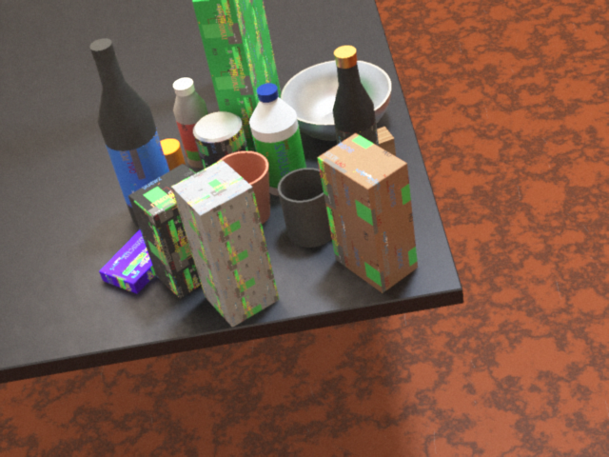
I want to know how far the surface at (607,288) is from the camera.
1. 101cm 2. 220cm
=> 2. 220cm
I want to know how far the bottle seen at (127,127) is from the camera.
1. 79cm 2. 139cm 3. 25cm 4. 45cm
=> 2. 139cm
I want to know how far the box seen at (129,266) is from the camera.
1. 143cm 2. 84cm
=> 1. 143cm
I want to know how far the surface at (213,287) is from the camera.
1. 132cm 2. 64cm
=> 1. 132cm
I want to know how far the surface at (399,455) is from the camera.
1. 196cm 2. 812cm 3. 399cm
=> 1. 196cm
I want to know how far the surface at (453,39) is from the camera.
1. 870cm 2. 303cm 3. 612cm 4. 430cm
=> 2. 303cm
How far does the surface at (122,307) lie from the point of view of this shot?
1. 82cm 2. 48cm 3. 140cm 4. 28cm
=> 3. 140cm
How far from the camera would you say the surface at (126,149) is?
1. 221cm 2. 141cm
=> 2. 141cm
